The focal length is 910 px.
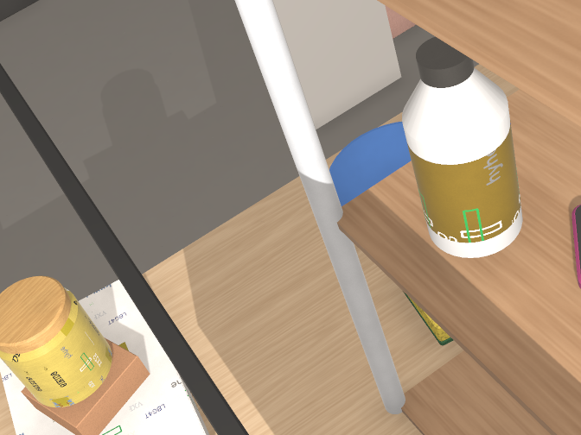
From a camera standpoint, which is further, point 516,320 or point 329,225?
point 329,225

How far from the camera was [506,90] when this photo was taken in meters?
1.049

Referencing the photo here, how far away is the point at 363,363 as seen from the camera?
85.0 centimetres

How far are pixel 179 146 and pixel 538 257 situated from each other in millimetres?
1841

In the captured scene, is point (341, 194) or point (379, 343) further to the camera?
point (341, 194)

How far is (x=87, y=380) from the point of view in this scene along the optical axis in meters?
0.810

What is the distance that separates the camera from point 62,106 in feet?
8.537

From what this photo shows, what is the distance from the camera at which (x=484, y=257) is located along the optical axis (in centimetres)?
57.2

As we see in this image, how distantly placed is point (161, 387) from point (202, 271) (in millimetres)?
168

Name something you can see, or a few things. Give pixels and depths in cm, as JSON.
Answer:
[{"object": "jar", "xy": [48, 341], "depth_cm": 76.5}, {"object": "bottle", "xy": [462, 154], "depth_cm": 50.9}]

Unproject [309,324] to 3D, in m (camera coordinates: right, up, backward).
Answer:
(0.018, -0.106, -0.897)

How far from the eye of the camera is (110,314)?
934 mm

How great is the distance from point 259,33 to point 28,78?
2.397 metres

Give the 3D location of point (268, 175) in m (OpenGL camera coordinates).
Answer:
(-0.053, 0.100, -2.172)

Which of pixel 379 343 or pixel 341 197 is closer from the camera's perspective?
pixel 379 343

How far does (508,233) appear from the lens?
567 millimetres

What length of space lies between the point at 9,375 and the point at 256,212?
0.314 meters

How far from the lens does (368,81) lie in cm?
223.2
